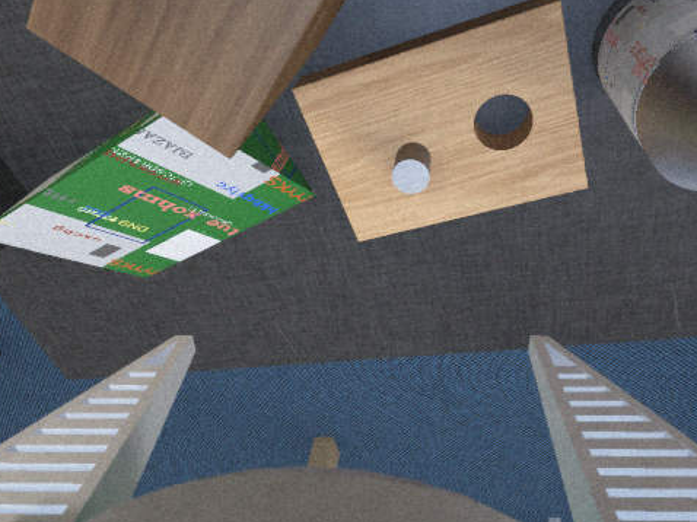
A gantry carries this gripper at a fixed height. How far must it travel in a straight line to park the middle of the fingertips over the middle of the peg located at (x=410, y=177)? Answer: About 3 cm.
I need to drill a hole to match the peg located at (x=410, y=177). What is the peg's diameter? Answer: About 2 cm.
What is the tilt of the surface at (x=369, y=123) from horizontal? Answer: About 0 degrees.
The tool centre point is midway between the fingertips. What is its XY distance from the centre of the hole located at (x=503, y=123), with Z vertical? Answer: About 4 cm.
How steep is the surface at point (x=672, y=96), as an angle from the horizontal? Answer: About 64 degrees.
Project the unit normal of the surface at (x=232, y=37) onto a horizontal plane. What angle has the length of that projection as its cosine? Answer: About 90 degrees.
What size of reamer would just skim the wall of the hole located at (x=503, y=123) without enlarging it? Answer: About 3 cm.
